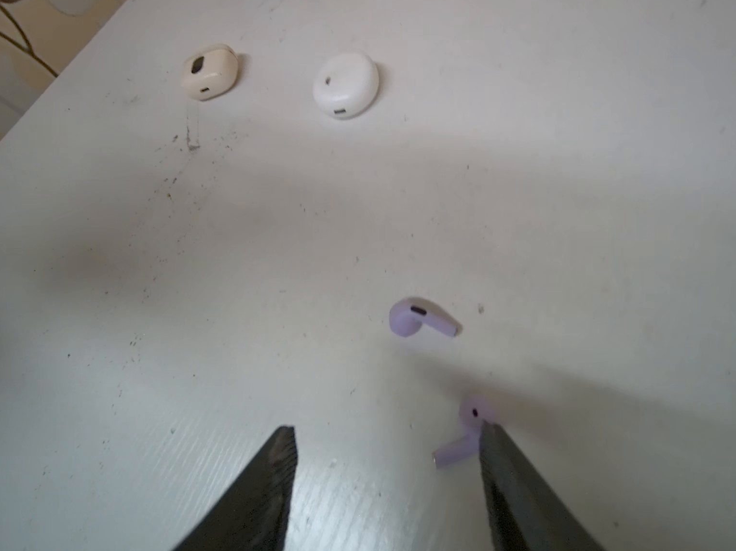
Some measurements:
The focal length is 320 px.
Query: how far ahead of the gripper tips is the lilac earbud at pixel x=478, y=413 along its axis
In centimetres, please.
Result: 3.7 centimetres
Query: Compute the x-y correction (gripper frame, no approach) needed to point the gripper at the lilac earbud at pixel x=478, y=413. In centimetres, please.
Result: Right 4.0 centimetres / down 3.1 centimetres
